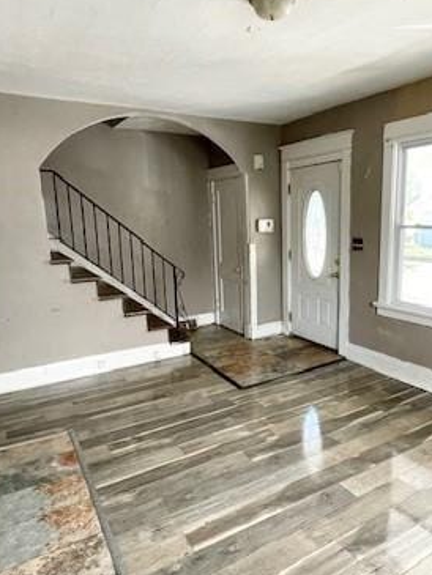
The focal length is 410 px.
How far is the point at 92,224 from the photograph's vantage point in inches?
212

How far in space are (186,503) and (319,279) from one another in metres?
3.00

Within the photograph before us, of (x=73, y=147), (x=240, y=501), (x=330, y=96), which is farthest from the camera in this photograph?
(x=73, y=147)

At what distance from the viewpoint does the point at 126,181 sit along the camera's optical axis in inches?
216

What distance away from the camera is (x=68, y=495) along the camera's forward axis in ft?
7.95

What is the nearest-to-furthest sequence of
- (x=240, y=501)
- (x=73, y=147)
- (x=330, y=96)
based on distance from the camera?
(x=240, y=501) → (x=330, y=96) → (x=73, y=147)

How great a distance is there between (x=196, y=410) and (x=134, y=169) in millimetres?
3419

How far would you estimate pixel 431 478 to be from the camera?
7.49 ft

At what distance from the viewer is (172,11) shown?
86.1 inches

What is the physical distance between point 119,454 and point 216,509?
89 cm

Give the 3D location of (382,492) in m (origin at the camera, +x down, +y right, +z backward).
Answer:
(1.16, 0.95, -2.20)

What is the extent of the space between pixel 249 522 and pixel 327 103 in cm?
367

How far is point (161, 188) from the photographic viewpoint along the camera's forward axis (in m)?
5.69

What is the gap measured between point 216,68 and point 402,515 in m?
3.06

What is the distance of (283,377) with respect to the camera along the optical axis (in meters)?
3.90

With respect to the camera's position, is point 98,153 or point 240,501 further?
point 98,153

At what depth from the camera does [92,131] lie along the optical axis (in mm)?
5251

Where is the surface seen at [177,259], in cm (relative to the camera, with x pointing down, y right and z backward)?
(-38, -49, -588)

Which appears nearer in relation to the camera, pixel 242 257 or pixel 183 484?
pixel 183 484

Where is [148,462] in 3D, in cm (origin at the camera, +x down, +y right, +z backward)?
(114, -41, -269)

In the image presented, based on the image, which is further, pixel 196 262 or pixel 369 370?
pixel 196 262

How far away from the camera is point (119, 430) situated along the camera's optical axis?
3124 millimetres

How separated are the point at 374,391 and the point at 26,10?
3.49 m
